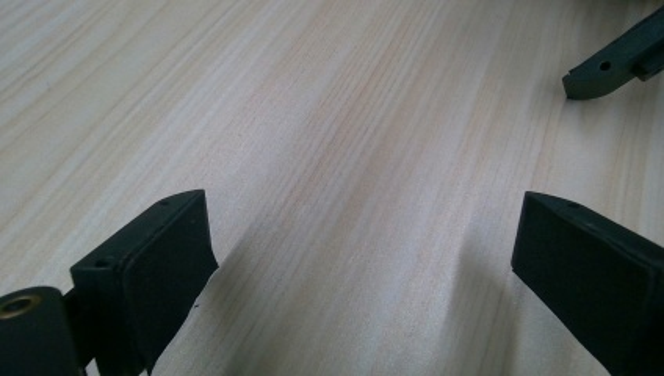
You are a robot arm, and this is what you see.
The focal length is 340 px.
| the point at (365, 339) range from camera | 96 mm |
| straight-line distance the point at (365, 339) to the point at (22, 173) | 127 mm |
| distance camera to the point at (223, 28) | 152 mm |
| the point at (440, 151) depth from viewpoint | 127 mm |
